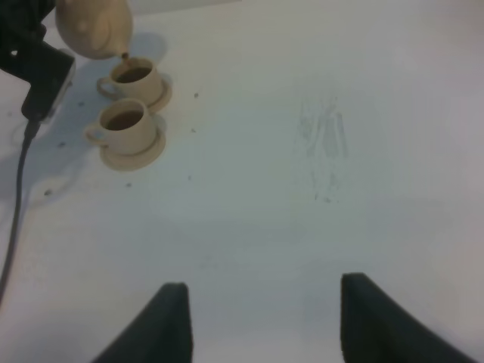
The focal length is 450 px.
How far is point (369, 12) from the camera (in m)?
0.655
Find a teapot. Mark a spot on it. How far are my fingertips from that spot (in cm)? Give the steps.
Where the fingertips would meet: pixel (258, 301), depth ≈ 12.0 cm
Teapot: pixel (94, 27), depth ≈ 48.6 cm
Ahead = object depth - fingertip depth = 48.6 - 12.0 = 36.6 cm
Right of the fingertips ≈ -15.9 cm
Down from the fingertips ≈ -19.6 cm
Distance = sqrt(ahead^2 + right^2 + down^2) = sqrt(36.6^2 + (-15.9)^2 + (-19.6)^2) = 44.5 cm
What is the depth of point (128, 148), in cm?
50.9
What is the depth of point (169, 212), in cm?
47.4
